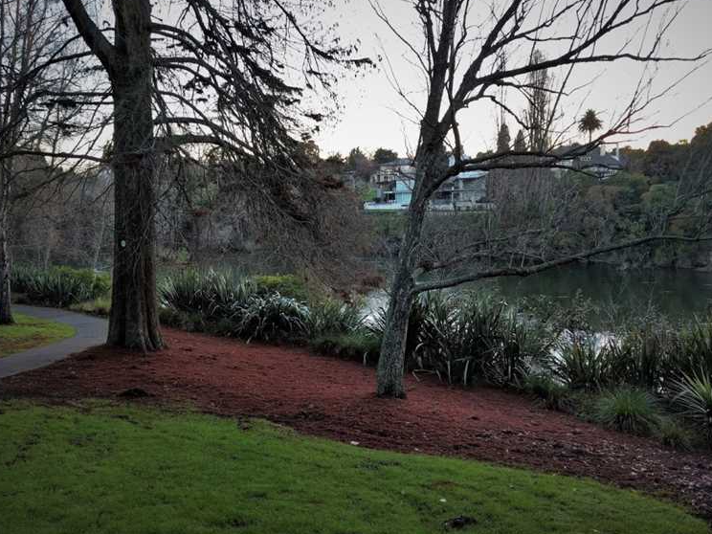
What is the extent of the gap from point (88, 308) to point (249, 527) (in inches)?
583

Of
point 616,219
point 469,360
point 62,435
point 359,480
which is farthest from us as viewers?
point 469,360

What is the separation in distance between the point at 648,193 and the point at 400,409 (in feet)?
20.7

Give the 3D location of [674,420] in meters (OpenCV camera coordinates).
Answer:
(4.12, 1.99, 7.77)

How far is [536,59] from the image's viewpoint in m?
7.83

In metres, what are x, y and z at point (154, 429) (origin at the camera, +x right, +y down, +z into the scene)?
(-2.00, 1.61, 5.95)

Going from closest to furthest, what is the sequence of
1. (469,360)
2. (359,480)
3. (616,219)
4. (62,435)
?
(359,480)
(62,435)
(616,219)
(469,360)

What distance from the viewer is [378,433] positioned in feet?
21.2

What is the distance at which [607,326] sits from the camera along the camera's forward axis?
12091 mm

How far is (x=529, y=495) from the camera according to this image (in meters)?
4.59

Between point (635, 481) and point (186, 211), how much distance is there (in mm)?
6301

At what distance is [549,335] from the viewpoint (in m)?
10.7

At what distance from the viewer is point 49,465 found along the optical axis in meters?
4.83

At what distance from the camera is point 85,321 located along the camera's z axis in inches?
593

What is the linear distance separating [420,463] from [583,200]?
4.97m

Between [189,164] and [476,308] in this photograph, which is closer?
[189,164]

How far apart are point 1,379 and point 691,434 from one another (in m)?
9.08

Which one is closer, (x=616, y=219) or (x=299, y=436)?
(x=299, y=436)

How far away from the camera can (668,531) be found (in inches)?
159

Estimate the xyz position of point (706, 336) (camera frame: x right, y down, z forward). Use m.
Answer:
(5.29, 1.05, 9.04)

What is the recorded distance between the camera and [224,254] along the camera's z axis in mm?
10456

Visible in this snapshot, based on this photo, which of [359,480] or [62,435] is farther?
[62,435]

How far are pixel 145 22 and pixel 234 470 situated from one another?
7198mm
